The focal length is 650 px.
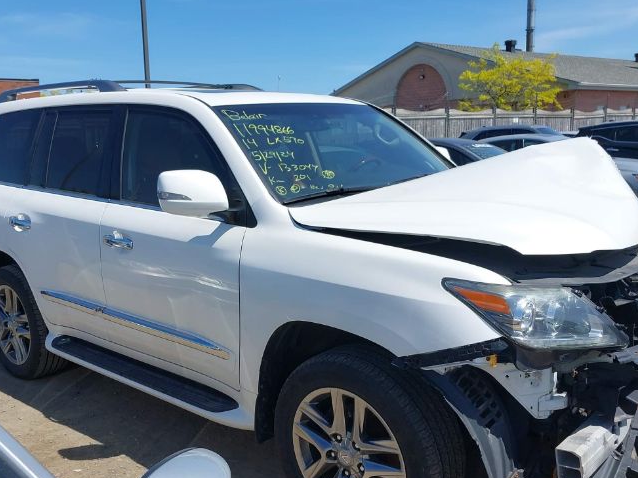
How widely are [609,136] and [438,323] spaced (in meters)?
13.3

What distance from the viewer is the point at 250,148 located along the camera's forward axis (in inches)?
127

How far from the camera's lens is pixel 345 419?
268 cm

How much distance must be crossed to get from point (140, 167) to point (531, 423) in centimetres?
242

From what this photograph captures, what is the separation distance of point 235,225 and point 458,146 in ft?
22.3

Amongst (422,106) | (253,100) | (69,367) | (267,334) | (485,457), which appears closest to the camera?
(485,457)

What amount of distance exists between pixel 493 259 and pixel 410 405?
2.13ft

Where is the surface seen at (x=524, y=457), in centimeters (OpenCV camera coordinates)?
(77, 82, 243)

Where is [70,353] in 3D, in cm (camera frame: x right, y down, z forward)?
(-153, 71, 394)

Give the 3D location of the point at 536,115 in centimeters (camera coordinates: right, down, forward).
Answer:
(885, -502, 2692)

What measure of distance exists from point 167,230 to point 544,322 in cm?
188

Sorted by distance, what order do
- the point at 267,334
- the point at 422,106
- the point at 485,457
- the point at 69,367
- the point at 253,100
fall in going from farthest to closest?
the point at 422,106
the point at 69,367
the point at 253,100
the point at 267,334
the point at 485,457

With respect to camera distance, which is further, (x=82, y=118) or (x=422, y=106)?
(x=422, y=106)

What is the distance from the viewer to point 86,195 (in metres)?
3.88

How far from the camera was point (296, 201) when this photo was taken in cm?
306

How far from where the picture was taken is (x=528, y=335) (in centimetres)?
226

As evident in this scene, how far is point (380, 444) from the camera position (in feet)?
8.42

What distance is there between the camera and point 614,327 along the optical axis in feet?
7.83

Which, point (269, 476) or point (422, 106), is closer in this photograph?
point (269, 476)

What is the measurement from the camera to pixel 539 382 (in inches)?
92.4

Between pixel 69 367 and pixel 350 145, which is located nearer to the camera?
pixel 350 145

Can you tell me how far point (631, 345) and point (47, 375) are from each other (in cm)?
379

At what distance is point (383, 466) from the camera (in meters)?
2.58
